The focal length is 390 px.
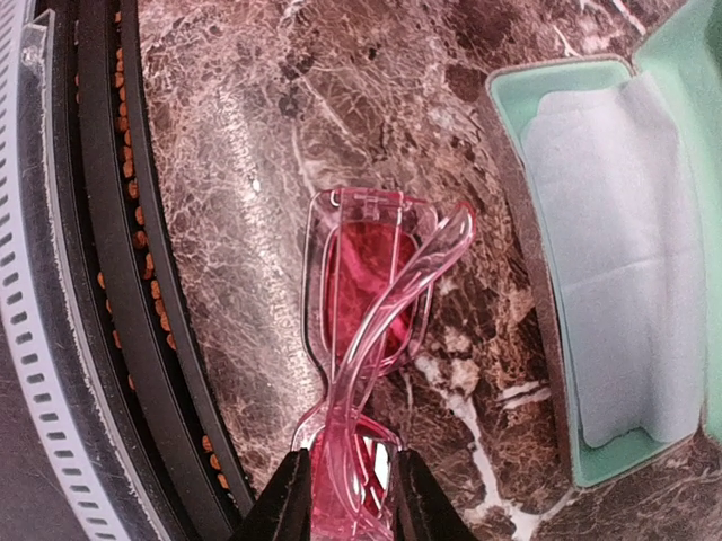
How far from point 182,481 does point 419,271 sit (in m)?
0.14

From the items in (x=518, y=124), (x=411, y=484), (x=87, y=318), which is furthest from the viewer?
(x=87, y=318)

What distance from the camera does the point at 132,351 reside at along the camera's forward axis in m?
0.15

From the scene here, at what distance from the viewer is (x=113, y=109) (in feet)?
0.48

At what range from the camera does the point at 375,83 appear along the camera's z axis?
0.13 meters

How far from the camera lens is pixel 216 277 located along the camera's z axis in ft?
0.47

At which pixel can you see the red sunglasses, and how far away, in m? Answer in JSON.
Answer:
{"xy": [367, 293], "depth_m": 0.136}

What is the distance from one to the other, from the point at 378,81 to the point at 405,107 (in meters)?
0.01

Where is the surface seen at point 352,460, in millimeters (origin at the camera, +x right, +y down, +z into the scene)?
(1, 69, 130)

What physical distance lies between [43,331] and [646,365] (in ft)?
0.90

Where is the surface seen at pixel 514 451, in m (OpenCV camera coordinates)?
(0.066, 0.072, 0.134)

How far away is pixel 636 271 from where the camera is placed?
0.12m

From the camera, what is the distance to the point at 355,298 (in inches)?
5.36

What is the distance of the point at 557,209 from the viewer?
12.5cm

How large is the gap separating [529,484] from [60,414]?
0.23 meters

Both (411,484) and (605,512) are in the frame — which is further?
(605,512)

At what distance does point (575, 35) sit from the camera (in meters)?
0.12
